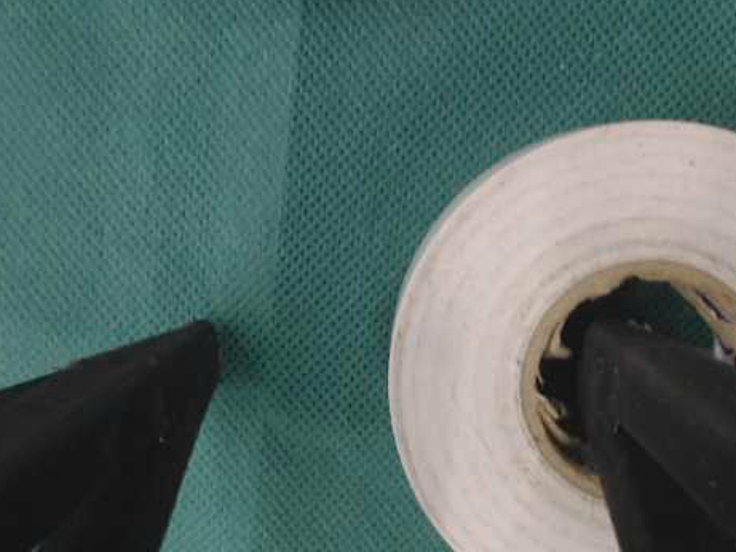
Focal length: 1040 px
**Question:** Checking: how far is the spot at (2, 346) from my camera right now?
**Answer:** The spot at (2, 346) sits about 169 mm away.

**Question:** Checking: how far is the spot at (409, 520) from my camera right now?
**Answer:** The spot at (409, 520) sits about 167 mm away.

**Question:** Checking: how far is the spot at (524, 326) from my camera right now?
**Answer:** The spot at (524, 326) sits about 144 mm away.

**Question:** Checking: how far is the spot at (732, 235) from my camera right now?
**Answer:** The spot at (732, 235) sits about 141 mm away.

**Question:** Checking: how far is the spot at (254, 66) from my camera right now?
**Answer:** The spot at (254, 66) sits about 161 mm away.

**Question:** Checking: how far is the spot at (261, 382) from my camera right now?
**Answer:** The spot at (261, 382) sits about 166 mm away.

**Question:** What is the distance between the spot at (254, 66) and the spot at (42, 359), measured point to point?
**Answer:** 58 mm

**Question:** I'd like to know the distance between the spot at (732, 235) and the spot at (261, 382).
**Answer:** Close to 75 mm.

